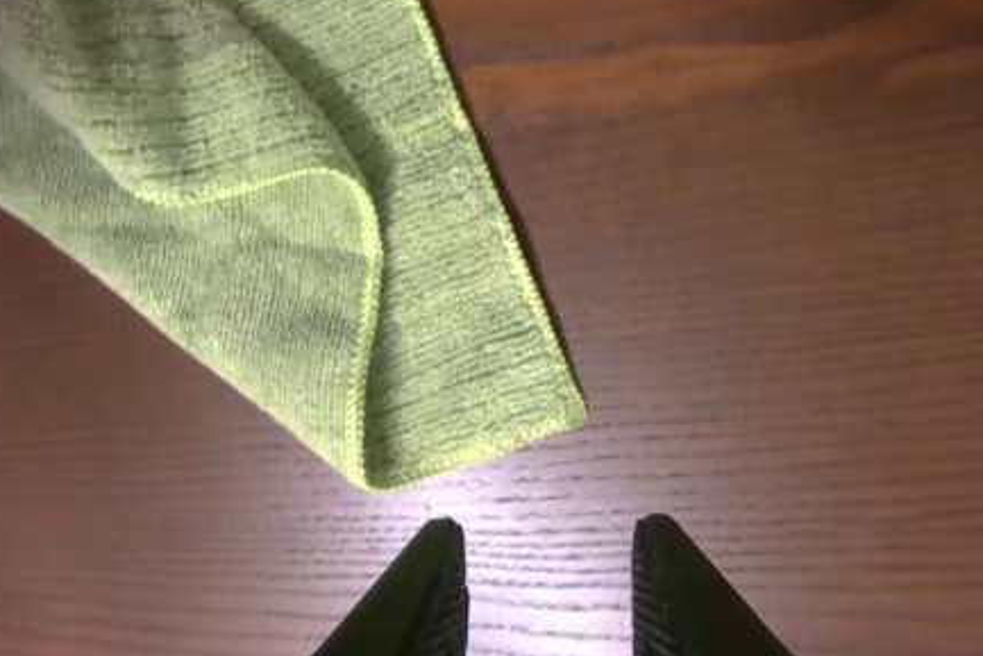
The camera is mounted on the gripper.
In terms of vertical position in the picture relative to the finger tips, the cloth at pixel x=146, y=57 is further up.
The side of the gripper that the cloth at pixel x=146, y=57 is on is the left.
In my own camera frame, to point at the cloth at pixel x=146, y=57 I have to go up.
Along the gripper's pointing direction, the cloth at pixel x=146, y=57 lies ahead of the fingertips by 15.6 cm.
